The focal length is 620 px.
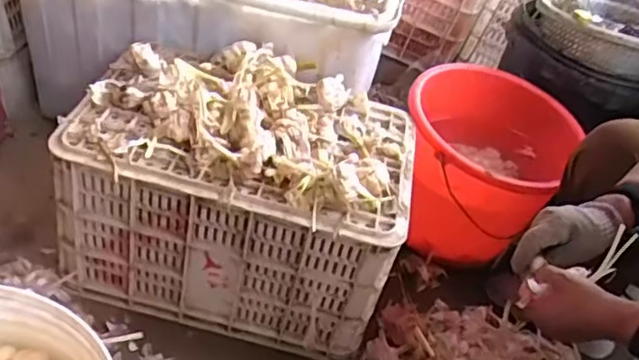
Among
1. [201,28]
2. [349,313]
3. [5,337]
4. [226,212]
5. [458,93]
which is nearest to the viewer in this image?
[5,337]

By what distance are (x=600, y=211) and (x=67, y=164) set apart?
2.272 ft

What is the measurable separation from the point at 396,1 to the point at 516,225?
1.440 ft

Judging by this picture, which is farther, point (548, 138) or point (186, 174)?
point (548, 138)

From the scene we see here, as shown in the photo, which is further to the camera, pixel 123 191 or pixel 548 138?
pixel 548 138

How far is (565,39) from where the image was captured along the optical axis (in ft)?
3.90

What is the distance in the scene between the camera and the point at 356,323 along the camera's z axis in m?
0.96

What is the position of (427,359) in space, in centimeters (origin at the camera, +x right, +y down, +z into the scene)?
(17.1, 28.4, 97.2)

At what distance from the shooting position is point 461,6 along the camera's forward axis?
1415 millimetres

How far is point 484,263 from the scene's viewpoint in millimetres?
1165

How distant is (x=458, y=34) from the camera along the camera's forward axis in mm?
1458

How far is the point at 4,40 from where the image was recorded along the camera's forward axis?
121.4 centimetres

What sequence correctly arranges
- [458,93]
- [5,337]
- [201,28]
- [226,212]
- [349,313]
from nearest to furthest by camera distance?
[5,337] < [226,212] < [349,313] < [201,28] < [458,93]

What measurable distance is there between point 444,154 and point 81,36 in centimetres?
67.6

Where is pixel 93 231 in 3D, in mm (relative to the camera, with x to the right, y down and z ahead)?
(-337, 77, 928)

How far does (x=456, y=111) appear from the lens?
48.72 inches

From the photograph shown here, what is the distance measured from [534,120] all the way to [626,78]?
0.570ft

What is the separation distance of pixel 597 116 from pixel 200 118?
29.80 inches

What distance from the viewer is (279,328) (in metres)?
1.00

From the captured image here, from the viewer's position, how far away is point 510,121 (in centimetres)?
118.6

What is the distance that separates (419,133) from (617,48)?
40.0 cm

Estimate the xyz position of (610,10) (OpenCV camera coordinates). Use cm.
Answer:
(60.1, -35.0, 126.5)

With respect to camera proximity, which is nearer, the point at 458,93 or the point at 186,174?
the point at 186,174
